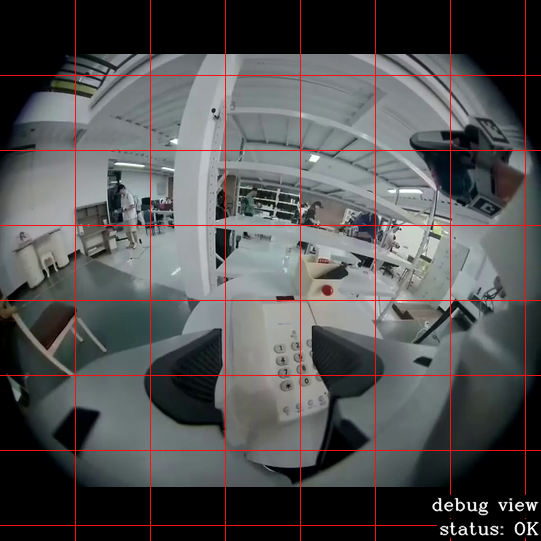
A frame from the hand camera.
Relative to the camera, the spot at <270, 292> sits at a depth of thirty-nine centimetres.
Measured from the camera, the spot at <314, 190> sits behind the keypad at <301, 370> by one hundred seven centimetres.
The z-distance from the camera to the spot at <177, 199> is seventy centimetres.
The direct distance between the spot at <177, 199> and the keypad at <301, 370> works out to one hundred eight centimetres.
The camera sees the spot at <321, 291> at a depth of thirty-four centimetres.
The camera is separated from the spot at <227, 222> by ninety-three centimetres.
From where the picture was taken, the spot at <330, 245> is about eighty-nine centimetres away.
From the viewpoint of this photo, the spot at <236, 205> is one hundred thirty-two centimetres away.
